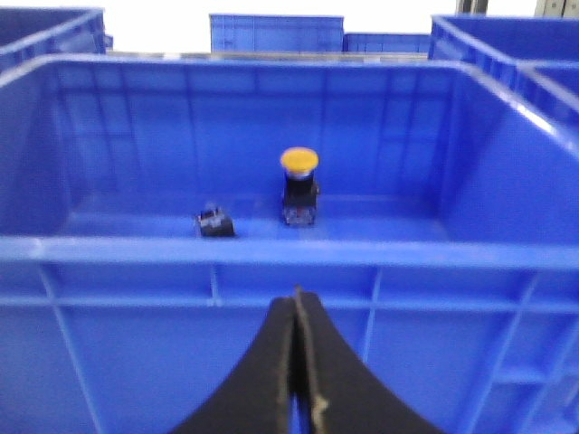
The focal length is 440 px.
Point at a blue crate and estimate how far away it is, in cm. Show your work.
Position in the image: (278, 33)
Endpoints: (211, 32), (343, 34)
Apparent span = sqrt((343 - 211)^2 + (34 - 32)^2) = 132 px
Actual span: about 31.9 cm
Distance from the camera = focal length * actual span / apparent span = 440 * 31.9 / 132 = 106.3 cm
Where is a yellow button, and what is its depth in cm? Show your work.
Position in the image: (298, 160)
Endpoints: (280, 160), (317, 160)
Apparent span = 317 - 280 = 37 px
Actual span: about 3.5 cm
Distance from the camera = focal length * actual span / apparent span = 440 * 3.5 / 37 = 41.6 cm
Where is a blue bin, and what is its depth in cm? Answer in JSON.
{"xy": [360, 42], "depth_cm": 125.6}
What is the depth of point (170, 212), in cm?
45.2
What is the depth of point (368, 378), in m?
0.076
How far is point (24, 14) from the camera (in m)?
0.632
